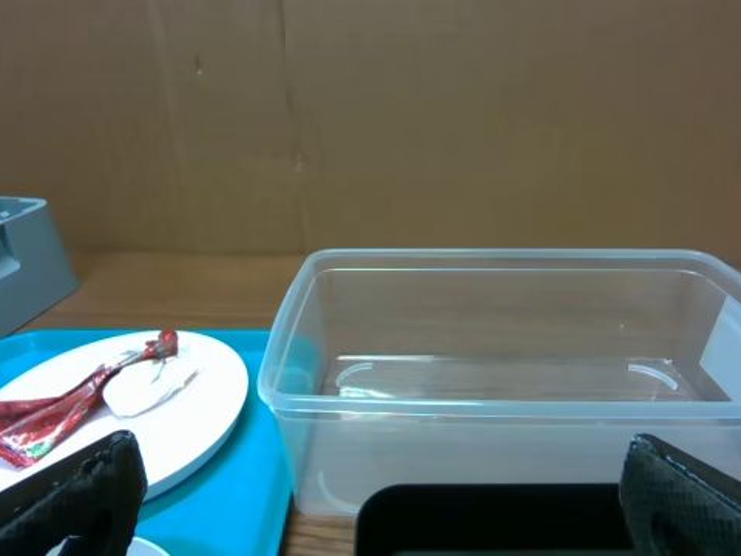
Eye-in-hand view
If the gripper needs to retreat from the red wrapper near (22, 427), does it go right or left from the camera's viewpoint?
A. left B. right
B. right
Suppose a robot drags the red wrapper near (22, 427) a little to the left. Relative to the image, is that away from the centre or toward the centre?
A. away from the centre B. toward the centre
A. away from the centre
